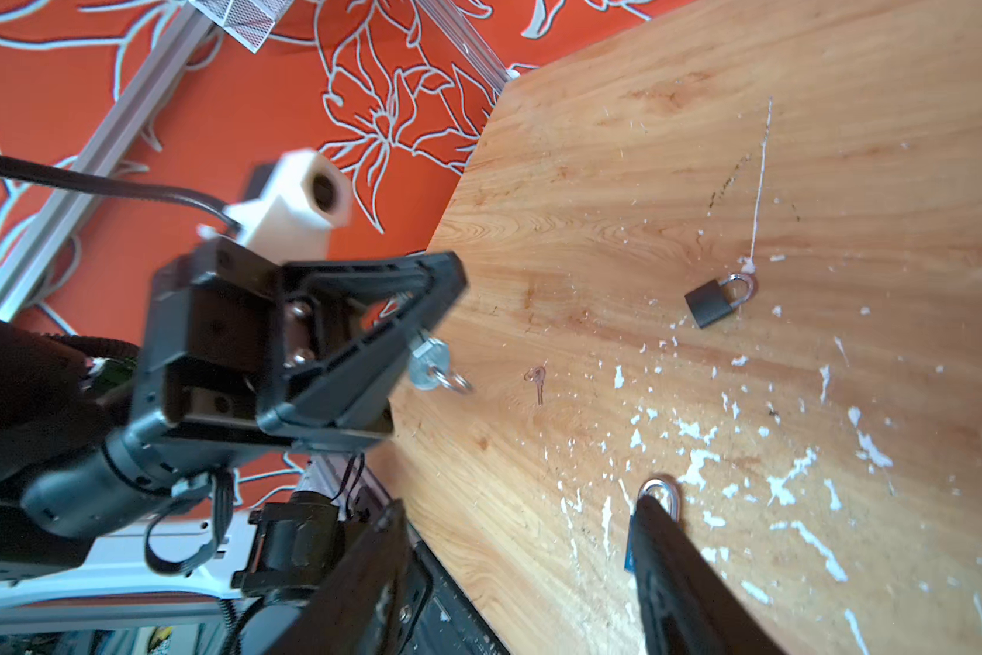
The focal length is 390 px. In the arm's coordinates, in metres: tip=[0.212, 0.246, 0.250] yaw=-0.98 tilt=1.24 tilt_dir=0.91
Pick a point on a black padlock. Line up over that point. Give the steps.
Black padlock: at (715, 300)
Going straight down, the gripper lands at: (779, 569)
Offset right in the picture ≈ 0.019 m (measured in the arm's xy plane; from this camera angle, the point appears left of the landing spot)
Offset up in the picture ≈ 0.170 m
Picture right, in the arm's axes = (cos(yaw), sin(yaw)) = (cos(-0.98), sin(-0.98)) = (0.557, -0.830)
Picture up, in the arm's axes = (-sin(yaw), cos(yaw)) = (0.830, 0.557)
Move = offset right · picture right + offset up · picture up = 0.019 · (0.557, -0.830) + 0.170 · (0.830, 0.557) = (0.152, 0.079) m
New position = tip + move = (0.212, 0.246) + (0.152, 0.079) = (0.364, 0.325) m
Distance to move = √(0.152² + 0.079²) = 0.171 m
Lined up already (within 0.02 m)? 0.171 ≥ 0.02, so no
